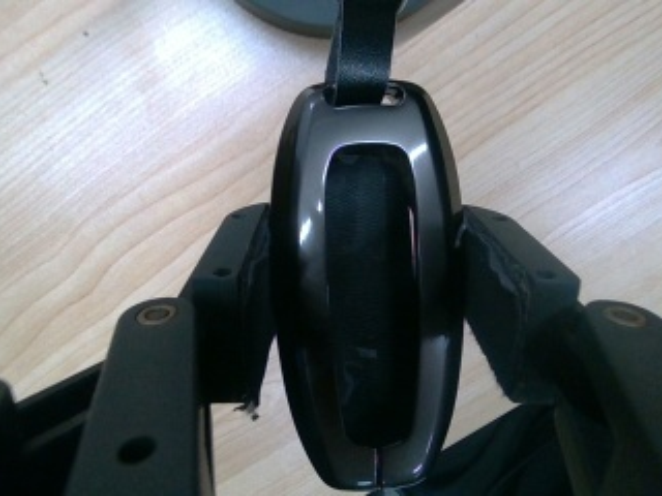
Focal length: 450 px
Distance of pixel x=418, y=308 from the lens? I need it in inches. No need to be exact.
4 in.

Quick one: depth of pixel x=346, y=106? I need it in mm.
97 mm.

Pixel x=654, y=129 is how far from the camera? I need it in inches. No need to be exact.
10 in.

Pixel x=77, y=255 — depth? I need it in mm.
253 mm.

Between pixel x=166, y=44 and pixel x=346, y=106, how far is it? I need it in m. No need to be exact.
0.17 m.

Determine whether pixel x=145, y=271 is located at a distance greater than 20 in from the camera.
No.

